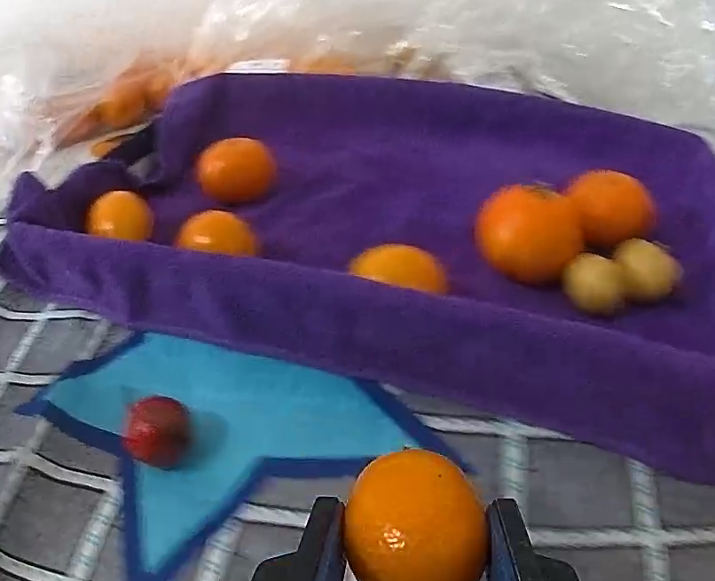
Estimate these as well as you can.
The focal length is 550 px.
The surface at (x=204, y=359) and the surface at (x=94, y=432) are 2.0 inches apart.
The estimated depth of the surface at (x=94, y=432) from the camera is 7.1 inches.
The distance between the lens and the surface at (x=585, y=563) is 5.1 inches.
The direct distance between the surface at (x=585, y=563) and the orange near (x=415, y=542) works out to 2.7 inches.
